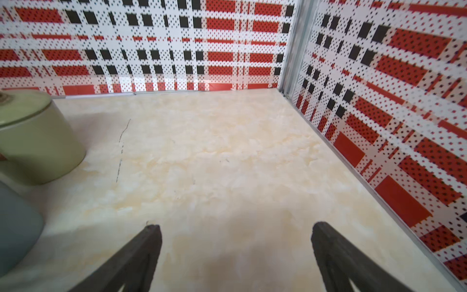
How far apart are the fingertips and the green canister at (42,150), in meters?
=> 0.254 meters.
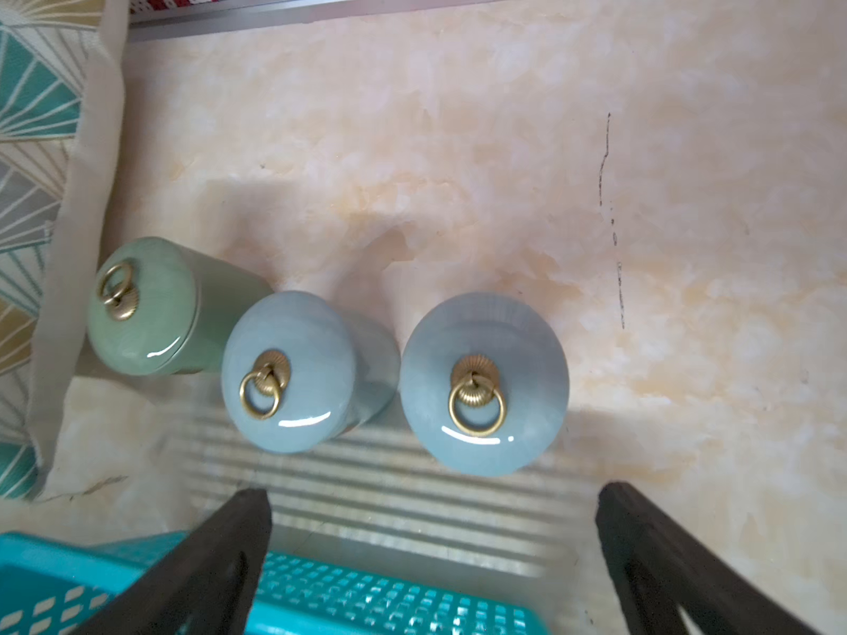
How far apart are the fingertips and the pale grey-blue tea canister at (308,358), in meters?
=> 0.114 meters.
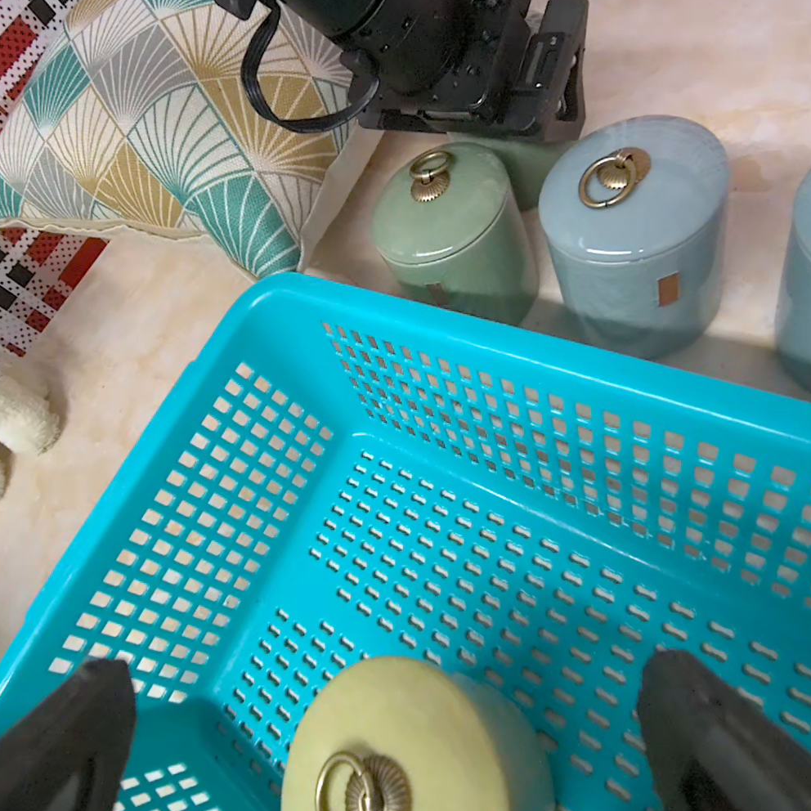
How far apart are the fingertips and the turquoise basket at (525,508), in meters?
=> 0.208 meters.
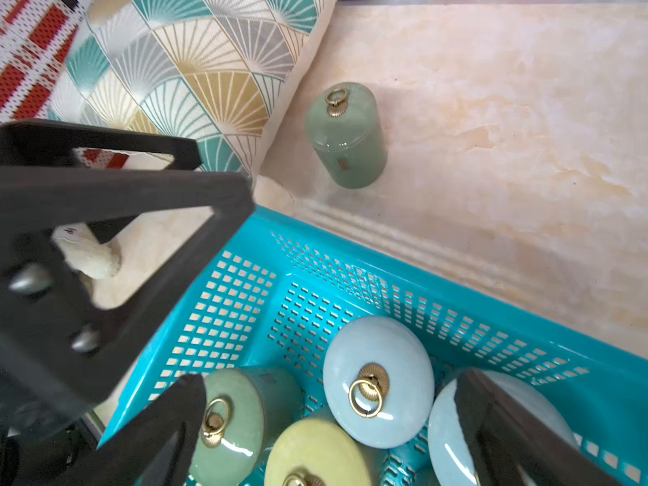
How far apart are the fingertips and the green canister at (342,120), in meters?
=> 0.249 meters.
